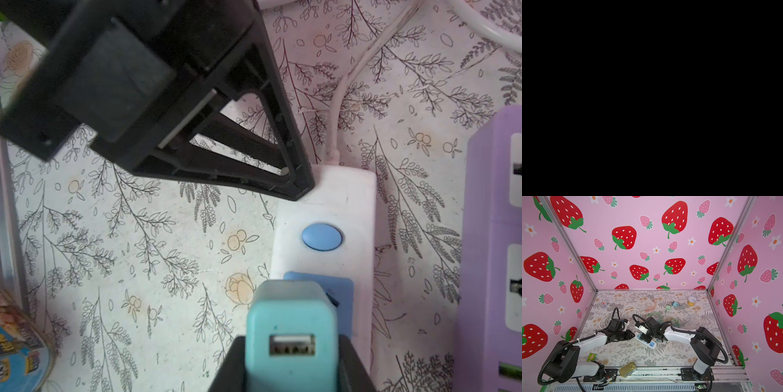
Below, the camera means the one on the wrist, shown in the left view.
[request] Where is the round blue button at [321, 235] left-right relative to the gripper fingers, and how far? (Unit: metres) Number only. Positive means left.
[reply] -0.016
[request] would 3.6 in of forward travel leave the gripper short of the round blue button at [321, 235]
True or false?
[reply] False
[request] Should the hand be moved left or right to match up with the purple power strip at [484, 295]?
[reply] right
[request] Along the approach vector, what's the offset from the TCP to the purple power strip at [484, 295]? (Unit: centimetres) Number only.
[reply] 3.2
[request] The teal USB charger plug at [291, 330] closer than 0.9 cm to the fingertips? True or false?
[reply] False
